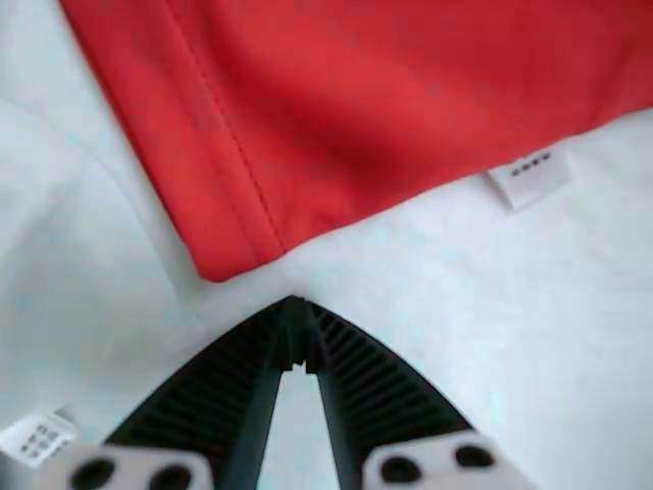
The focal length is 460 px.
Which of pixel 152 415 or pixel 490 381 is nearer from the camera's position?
pixel 152 415

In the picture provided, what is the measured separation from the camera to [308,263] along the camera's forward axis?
0.125m

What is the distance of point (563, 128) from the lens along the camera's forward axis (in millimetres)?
111

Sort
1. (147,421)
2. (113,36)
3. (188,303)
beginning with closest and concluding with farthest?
(147,421), (113,36), (188,303)

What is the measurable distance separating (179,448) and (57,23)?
0.316ft

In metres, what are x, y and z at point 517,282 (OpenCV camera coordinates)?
(0.052, 0.010, 0.125)

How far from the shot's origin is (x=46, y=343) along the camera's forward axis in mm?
131

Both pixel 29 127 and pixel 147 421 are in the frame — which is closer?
pixel 147 421

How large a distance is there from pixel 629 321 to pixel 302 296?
91 mm

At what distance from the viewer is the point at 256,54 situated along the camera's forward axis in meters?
0.103

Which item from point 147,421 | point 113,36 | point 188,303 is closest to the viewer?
point 147,421

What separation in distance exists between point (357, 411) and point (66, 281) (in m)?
0.087

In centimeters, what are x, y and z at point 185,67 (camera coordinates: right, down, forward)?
(-3.3, -4.1, 10.8)

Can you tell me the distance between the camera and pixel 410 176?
0.114m

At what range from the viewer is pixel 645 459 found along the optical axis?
142 mm

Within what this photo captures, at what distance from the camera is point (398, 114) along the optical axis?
0.107 meters

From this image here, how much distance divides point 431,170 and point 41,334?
0.379 ft

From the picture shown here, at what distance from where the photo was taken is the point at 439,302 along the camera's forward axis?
0.417 ft

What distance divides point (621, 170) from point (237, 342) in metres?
0.104

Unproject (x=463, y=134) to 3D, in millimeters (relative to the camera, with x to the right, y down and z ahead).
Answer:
(33, -26, 110)

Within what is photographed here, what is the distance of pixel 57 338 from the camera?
0.130 metres

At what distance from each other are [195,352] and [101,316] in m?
0.027
